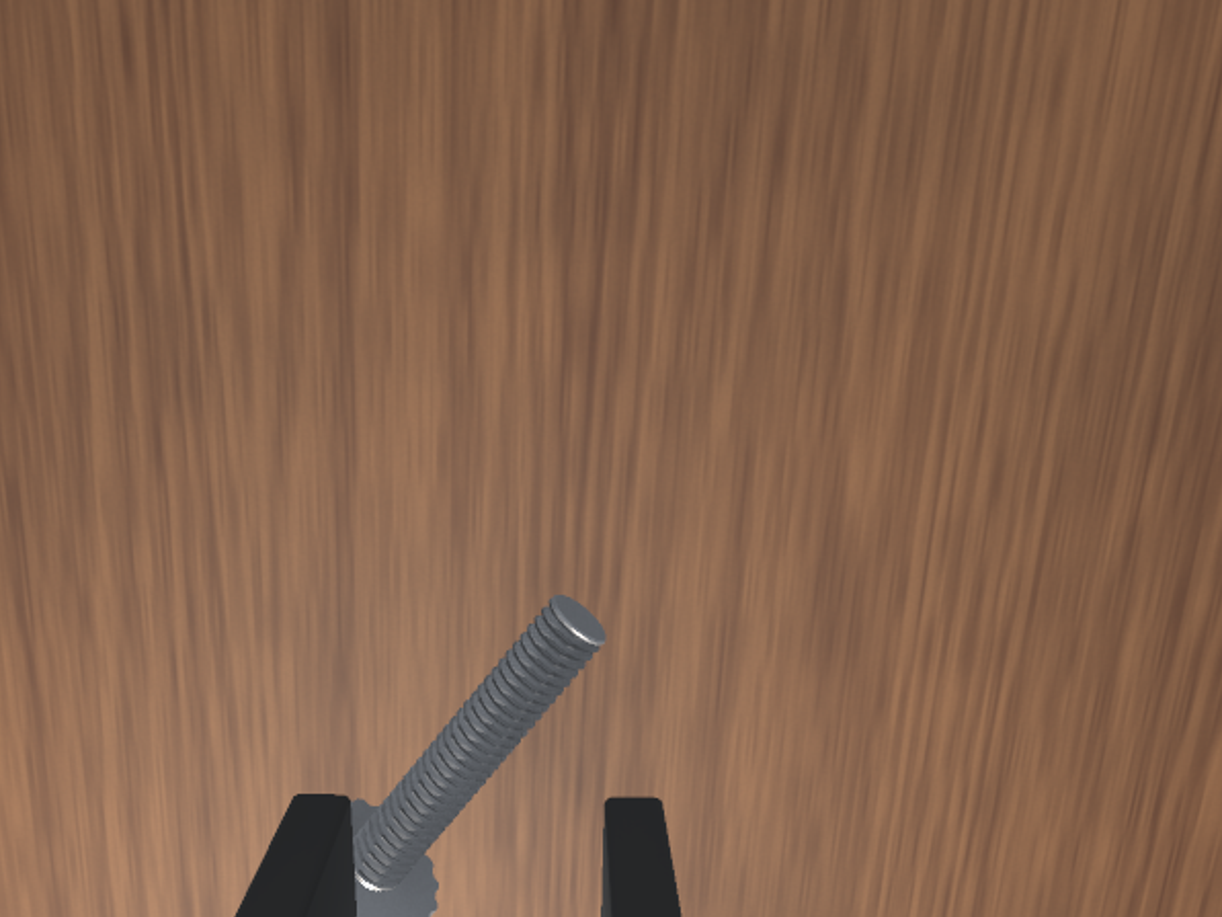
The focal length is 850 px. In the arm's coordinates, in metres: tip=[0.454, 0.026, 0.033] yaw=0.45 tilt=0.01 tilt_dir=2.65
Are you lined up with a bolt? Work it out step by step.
Bolt: pixel (462, 770)
Where the gripper would land: (503, 696)
Error right in the image ≈ -0.007 m
Error up in the image ≈ -0.013 m
Image right, in the arm's axes = (cos(yaw), sin(yaw)) = (cos(0.45), sin(0.45)) = (0.900, 0.435)
Image up, in the arm's axes = (-sin(yaw), cos(yaw)) = (-0.435, 0.900)
Move = error right · image right + error up · image up = -0.007 · (0.900, 0.435) + (-0.013) · (-0.435, 0.900) = (-0.001, -0.015) m
Goal = tip + move = (0.454, 0.026) + (-0.001, -0.015) = (0.453, 0.011) m
Length of the move = √((-0.001)² + (-0.015)²) = 0.015 m
Lined up (within 0.02 m)? 0.015 < 0.02, so yes
